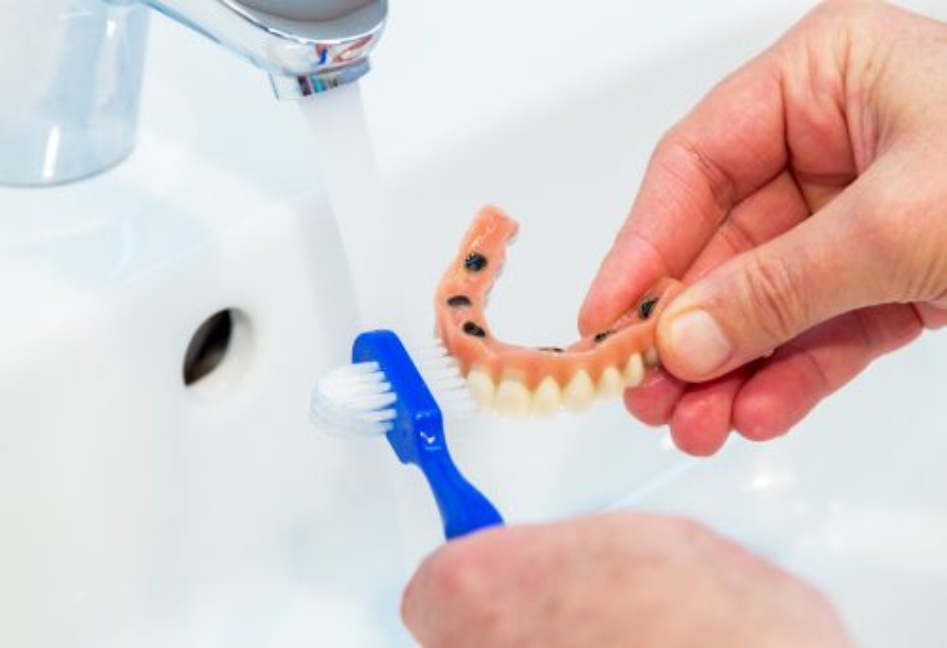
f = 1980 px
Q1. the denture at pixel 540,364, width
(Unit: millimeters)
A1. around 55 mm

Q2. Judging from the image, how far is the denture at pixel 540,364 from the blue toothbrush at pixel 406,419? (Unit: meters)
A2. around 0.035 m

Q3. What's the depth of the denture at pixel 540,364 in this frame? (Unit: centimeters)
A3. around 48.3 cm

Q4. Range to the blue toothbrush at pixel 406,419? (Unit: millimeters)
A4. around 480 mm

